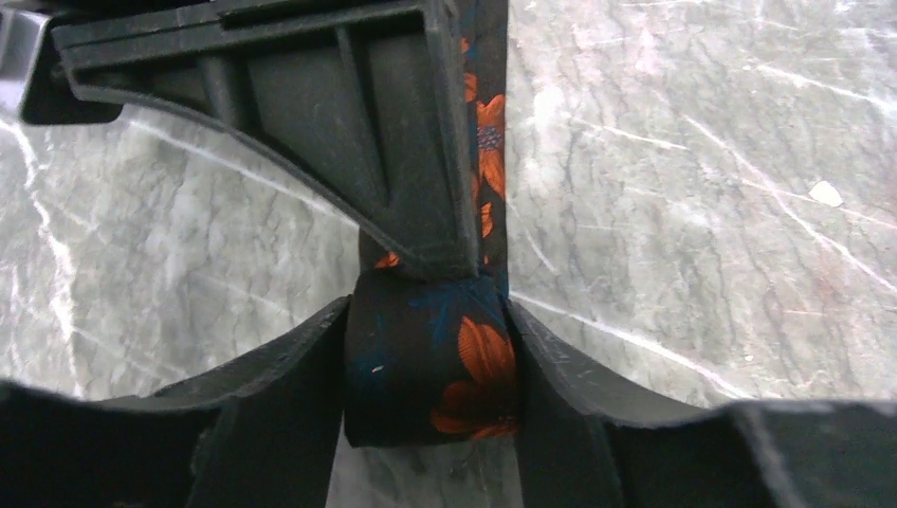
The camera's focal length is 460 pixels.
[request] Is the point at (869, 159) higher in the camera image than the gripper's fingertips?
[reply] Yes.
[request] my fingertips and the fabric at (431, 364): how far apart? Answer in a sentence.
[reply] The separation between the fingertips and the fabric measures 3.9 cm.
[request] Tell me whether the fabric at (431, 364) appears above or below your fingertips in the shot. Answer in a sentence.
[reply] The fabric at (431, 364) appears below the fingertips in the shot.
